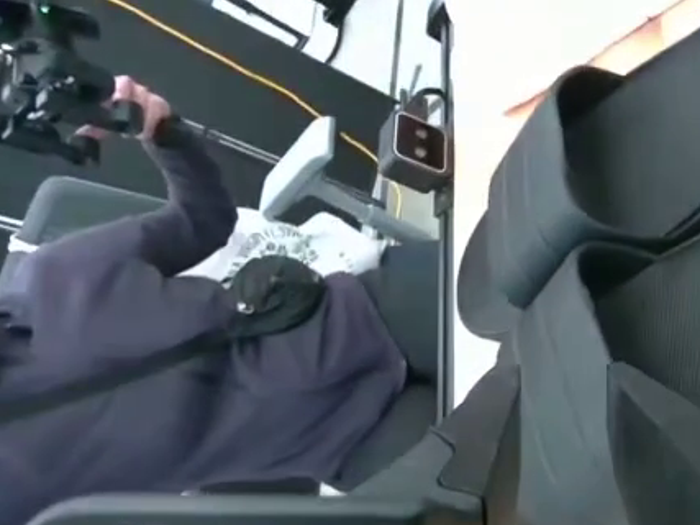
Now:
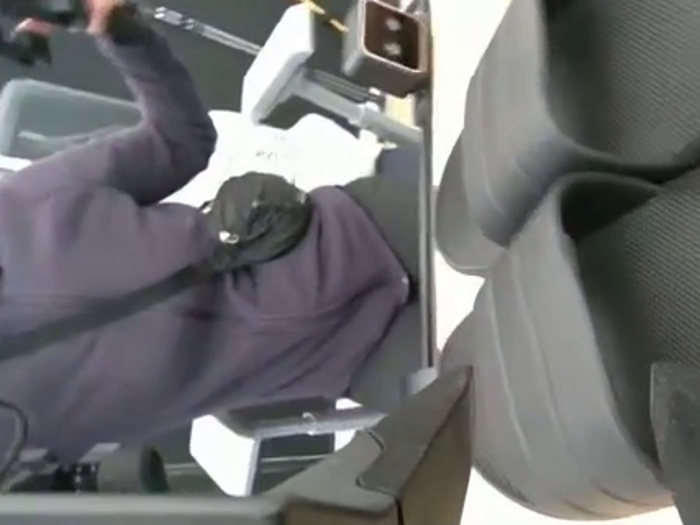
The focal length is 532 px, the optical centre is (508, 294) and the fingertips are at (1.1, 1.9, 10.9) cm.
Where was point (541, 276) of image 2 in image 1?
[565, 324]
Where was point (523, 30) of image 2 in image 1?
[546, 131]
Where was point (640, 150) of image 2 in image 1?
[640, 226]
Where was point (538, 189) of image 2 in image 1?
[557, 257]
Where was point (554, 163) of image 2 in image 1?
[572, 233]
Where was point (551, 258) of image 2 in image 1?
[574, 308]
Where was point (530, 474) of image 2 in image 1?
[556, 506]
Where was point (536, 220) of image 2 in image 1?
[557, 281]
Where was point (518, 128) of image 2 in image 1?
[541, 205]
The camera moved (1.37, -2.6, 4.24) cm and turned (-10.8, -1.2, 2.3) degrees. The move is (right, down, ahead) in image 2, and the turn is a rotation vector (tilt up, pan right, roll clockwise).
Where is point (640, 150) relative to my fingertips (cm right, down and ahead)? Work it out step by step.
Same point in image 1: (640, 226)
Lens distortion: small
Without the rotation = (640, 226) rotated by (10.8, 1.2, -2.3) degrees = (653, 114)
Shift in y = 114 - 150 = -36 px
Pixels from centre = 114 - 294 = -180 px
Depth = (focal length * move down - pixels from centre * move ahead) / shift = (532 * (-2.6) - (-180) * 4.24) / (-36) = (-1383.2 - (-763.2)) / (-36) = -620 / (-36) = 17.2 cm
Right of the camera = (x - centre x) * depth / focal length = (640 - 508) * 17.2 / 532 = 4.3 cm
Down from the camera = (y - centre y) * depth / focal length = (150 - 294) * 17.2 / 532 = -4.7 cm
From the fingertips = (right, down, depth) - fingertips = (4.3, -4.7, 17.2) - (1.1, 1.9, 10.9) = (3.2, -6.6, 6.3) cm
Between the fingers? no
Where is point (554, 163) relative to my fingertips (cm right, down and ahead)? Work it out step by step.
Same point in image 1: (572, 233)
Lens distortion: small
Without the rotation = (572, 233) rotated by (10.8, 1.2, -2.3) degrees = (582, 125)
Shift in y = 125 - 163 = -38 px
Pixels from centre = 125 - 294 = -169 px
Depth = (focal length * move down - pixels from centre * move ahead) / shift = (532 * (-2.6) - (-169) * 4.24) / (-38) = (-1383.2 - (-716.56)) / (-38) = -666.64 / (-38) = 17.5 cm
Right of the camera = (x - centre x) * depth / focal length = (554 - 508) * 17.5 / 532 = 1.5 cm
Down from the camera = (y - centre y) * depth / focal length = (163 - 294) * 17.5 / 532 = -4.3 cm
From the fingertips = (right, down, depth) - fingertips = (1.5, -4.3, 17.5) - (1.1, 1.9, 10.9) = (0.4, -6.2, 6.6) cm
Between the fingers? no
